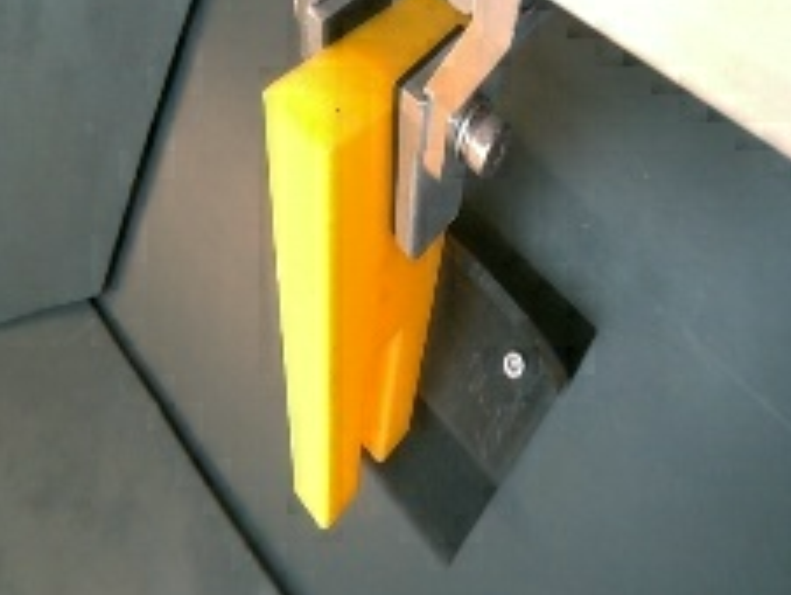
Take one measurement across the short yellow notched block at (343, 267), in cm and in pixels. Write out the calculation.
Physical size ≈ 15.9 cm
Edges: (321, 523), (365, 24)
Size in pixels = √((365 − 321)² + (523 − 24)²) = 501 px
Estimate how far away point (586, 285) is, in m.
0.257
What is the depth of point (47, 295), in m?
0.420
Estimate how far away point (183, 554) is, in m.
0.366
